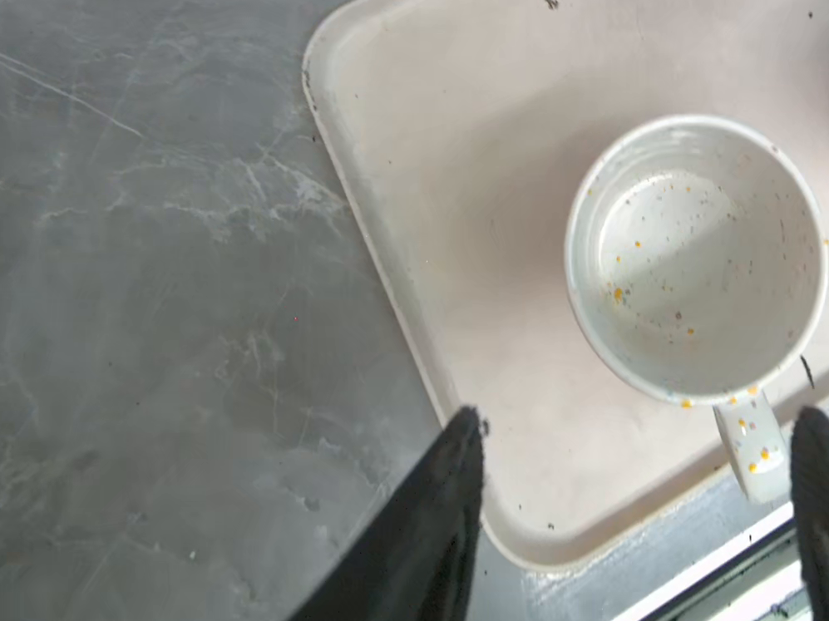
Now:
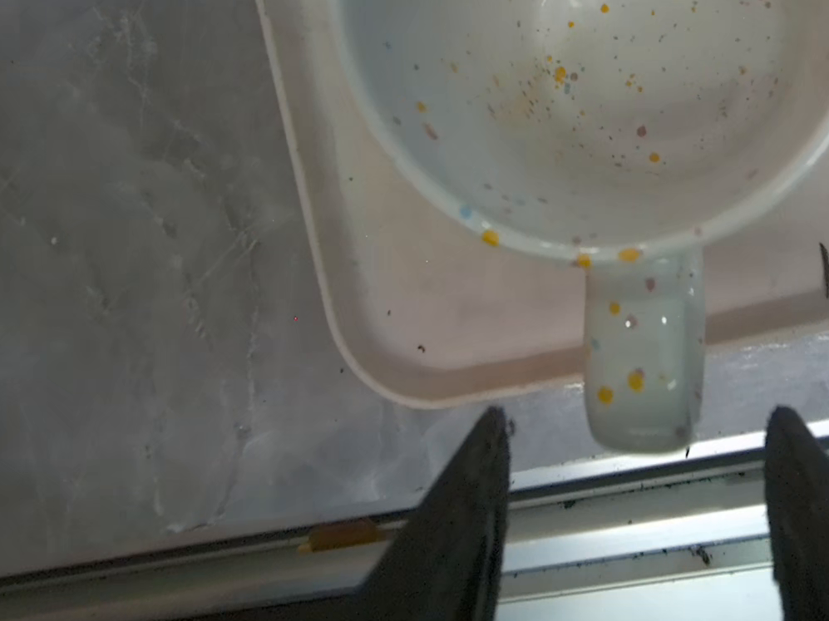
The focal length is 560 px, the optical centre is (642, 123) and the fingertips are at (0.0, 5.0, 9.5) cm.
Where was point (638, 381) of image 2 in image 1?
[766, 454]
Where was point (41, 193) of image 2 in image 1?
[177, 513]
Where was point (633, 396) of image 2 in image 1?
[763, 465]
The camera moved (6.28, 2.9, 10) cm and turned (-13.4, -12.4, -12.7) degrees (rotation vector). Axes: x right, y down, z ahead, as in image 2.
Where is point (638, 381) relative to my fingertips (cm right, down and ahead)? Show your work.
Match in image 1: (766, 454)
Lens distortion: small, but non-square pixels can throw off triangulation
Depth: about 9.2 cm
Right of the camera: about -0.1 cm
Down from the camera: about 4.0 cm
Offset = (right, down, depth) - fingertips = (-0.1, 4.0, 9.2) - (0.0, 5.0, 9.5) = (-0.1, -1.0, -0.3) cm
Between the fingers? maybe
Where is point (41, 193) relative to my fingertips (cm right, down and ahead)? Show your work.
Match in image 1: (177, 513)
Lens distortion: small
Corrected for the turn = (177, 513) rotated by (13.4, 12.4, 12.7) degrees = (341, 235)
Shift in x = 341 - 41 = 300 px
Pixels from centre = 341 - 642 = -301 px
Depth = (focal length * move right - pixels from centre * move ahead) / shift = (560 * 6.28 - (-301) * 10) / 300 = (3516.8 - (-3010)) / 300 = 6526.8 / 300 = 21.8 cm
Right of the camera = (x - centre x) * depth / focal length = (41 - 642) * 21.8 / 560 = -23.4 cm
Down from the camera = (y - centre y) * depth / focal length = (193 - 123) * 21.8 / 560 = 2.7 cm
Offset = (right, down, depth) - fingertips = (-23.4, 2.7, 21.8) - (0.0, 5.0, 9.5) = (-23.4, -2.3, 12.3) cm
Between the fingers? no
